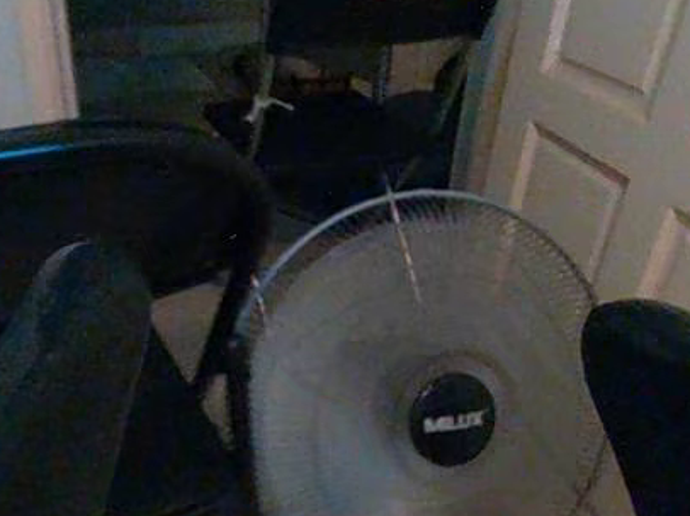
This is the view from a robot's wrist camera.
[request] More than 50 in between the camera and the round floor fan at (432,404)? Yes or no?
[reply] no
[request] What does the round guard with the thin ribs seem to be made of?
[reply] Metal wire
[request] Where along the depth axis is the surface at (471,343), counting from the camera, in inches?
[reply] 27.0 in
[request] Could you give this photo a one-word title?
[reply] Breeze
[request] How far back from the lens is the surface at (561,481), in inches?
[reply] 29.0 in
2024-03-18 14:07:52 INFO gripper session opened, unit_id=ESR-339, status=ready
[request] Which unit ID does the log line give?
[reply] ESR-339
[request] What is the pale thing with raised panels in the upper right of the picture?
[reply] It is a white panelled door.
